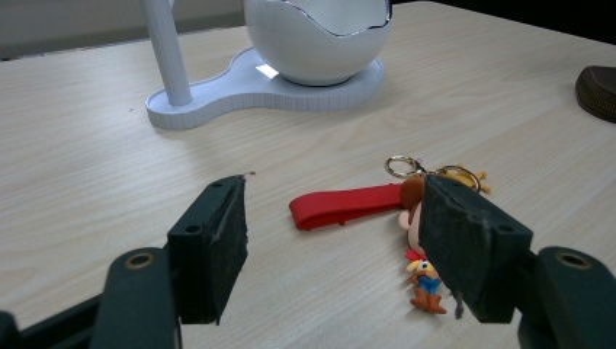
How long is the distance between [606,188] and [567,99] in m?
0.15

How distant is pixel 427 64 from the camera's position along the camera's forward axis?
1.291 ft

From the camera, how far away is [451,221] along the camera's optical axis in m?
0.08

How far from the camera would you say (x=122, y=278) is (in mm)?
61

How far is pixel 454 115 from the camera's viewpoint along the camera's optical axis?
297 mm

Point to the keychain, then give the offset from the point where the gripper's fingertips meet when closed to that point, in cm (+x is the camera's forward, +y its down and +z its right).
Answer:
(378, 208), offset (8.0, 1.3, 3.4)

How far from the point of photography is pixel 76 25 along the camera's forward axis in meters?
1.33

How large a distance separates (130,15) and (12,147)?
1465 millimetres

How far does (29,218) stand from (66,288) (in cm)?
6.6

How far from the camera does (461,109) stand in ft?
1.00

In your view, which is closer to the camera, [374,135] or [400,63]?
[374,135]

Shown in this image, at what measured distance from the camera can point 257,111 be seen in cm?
29.4

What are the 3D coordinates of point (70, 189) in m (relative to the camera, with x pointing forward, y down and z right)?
(0.209, 0.010, -0.159)

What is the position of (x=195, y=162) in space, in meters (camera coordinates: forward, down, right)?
(0.234, -0.009, -0.084)

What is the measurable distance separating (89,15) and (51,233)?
156.2 cm

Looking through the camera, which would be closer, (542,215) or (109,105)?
(542,215)

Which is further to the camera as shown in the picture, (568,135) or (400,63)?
(400,63)

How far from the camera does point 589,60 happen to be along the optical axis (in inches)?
16.29
